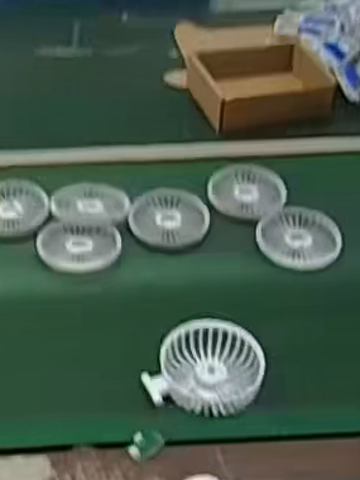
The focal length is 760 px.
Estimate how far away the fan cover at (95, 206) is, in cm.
87.5
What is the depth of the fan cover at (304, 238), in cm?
82.9
